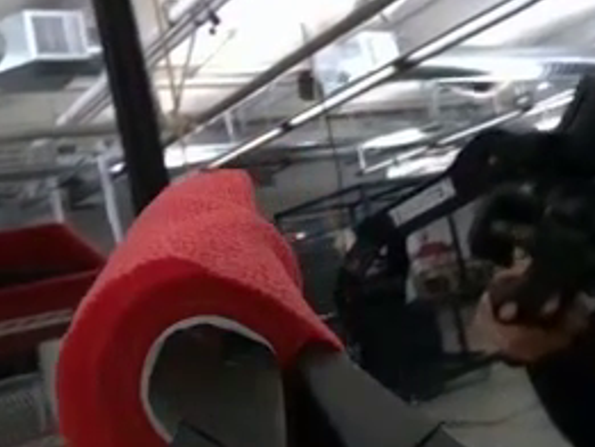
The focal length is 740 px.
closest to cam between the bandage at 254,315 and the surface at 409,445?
The surface at 409,445 is closer to the camera.

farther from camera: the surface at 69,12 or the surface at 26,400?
The surface at 69,12 is further away.

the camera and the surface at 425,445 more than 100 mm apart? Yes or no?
no

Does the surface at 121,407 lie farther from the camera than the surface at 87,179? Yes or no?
no

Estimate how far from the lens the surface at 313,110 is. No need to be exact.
Roughly 5267 mm.

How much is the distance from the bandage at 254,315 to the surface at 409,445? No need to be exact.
Roughly 34 mm.

